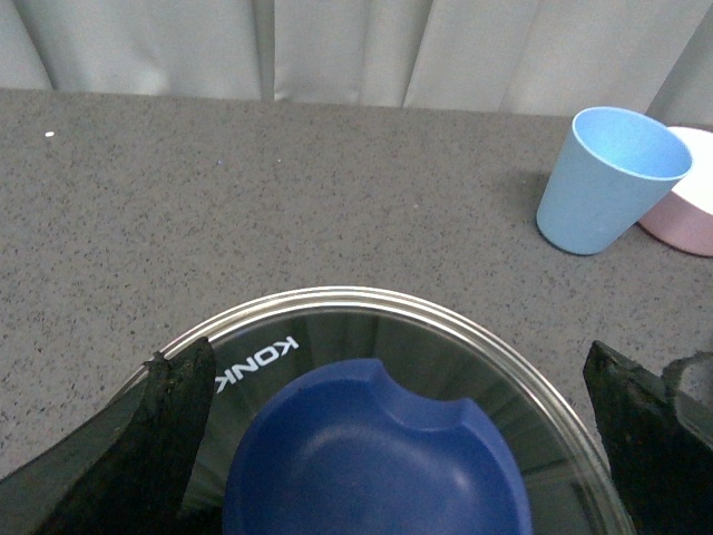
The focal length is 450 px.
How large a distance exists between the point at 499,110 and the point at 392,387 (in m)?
0.425

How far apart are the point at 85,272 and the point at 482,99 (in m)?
0.373

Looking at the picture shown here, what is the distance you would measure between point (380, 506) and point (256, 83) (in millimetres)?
395

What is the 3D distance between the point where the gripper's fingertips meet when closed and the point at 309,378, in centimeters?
2.2

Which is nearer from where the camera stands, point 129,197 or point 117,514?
point 117,514

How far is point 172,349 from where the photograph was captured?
138 mm

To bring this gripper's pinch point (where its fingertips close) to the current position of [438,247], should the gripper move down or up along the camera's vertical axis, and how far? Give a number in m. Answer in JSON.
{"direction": "up", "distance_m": 0.037}

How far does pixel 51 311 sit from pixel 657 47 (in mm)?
529

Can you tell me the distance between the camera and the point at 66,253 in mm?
279

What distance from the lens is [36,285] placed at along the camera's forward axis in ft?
0.859

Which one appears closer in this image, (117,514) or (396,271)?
(117,514)

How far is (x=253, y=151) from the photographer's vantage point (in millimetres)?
365

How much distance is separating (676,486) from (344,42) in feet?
1.271

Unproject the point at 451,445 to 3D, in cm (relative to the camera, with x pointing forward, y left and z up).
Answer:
(8.9, -1.9, -3.4)

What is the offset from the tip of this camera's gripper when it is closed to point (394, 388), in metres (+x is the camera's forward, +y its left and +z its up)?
(-0.004, 0.002, -0.007)

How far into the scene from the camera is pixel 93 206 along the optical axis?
0.308 metres

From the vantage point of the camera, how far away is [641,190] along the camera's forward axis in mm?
266

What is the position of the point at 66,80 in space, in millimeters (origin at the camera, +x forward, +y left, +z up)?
(395, 260, 174)

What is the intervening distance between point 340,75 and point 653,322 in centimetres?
32.0

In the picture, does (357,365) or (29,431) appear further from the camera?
(29,431)

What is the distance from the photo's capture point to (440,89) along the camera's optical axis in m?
0.420

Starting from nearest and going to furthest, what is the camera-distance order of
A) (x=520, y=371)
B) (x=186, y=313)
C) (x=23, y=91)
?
(x=520, y=371)
(x=186, y=313)
(x=23, y=91)

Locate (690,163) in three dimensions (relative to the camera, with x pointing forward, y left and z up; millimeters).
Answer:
(272, -206, 69)

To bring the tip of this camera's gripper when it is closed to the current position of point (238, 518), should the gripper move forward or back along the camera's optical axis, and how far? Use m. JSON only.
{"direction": "back", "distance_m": 0.023}

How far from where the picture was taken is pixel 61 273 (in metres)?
0.269

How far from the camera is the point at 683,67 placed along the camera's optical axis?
0.441 metres

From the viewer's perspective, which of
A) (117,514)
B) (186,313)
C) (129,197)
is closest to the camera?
(117,514)
